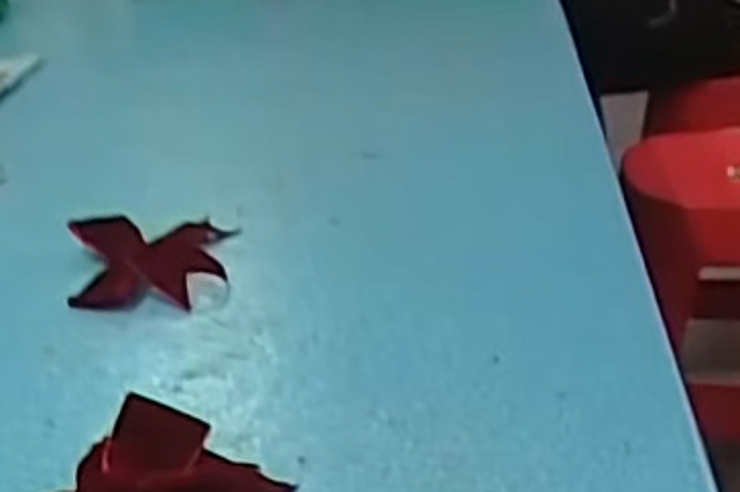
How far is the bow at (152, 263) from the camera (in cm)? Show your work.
Opposite edges: (68, 228), (237, 231)
True size ≈ 10.3 cm
Size in pixels = √((237 - 68)² + (231 - 228)²) = 169 px
Focal length ≈ 1150 px
Distance = focal length × true size / size in pixels = 1150 × 10.3 / 169 = 70.1 cm
